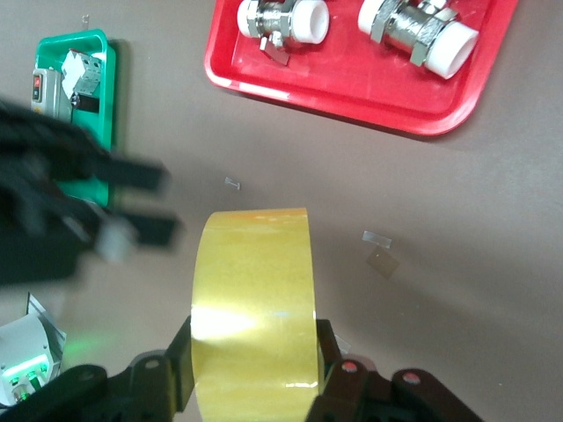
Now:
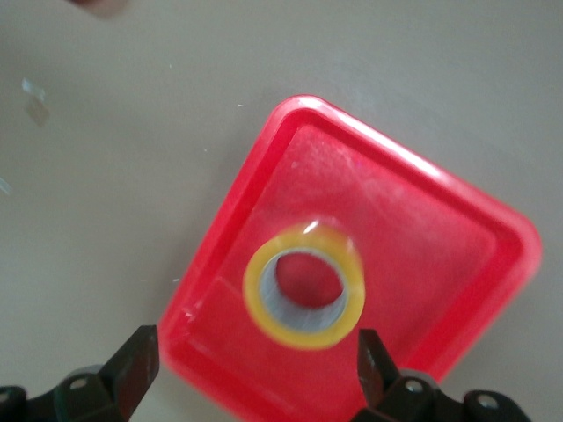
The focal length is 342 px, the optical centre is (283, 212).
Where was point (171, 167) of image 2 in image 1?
out of view
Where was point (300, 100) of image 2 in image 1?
out of view
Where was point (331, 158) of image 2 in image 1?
out of view
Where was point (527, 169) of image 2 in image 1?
out of view
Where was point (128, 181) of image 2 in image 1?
[533, 341]
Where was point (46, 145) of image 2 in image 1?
[395, 299]
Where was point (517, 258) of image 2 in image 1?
out of view
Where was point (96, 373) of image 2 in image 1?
on the gripper
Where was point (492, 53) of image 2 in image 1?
out of view
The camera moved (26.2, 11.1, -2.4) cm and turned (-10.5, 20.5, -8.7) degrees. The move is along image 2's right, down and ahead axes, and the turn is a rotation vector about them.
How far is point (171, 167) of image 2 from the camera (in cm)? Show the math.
Match in image 1: out of view, so can't triangulate
Estimated depth ~ 37.6 cm
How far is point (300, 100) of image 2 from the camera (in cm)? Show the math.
Match in image 1: out of view, so can't triangulate
Estimated depth ~ 30.4 cm
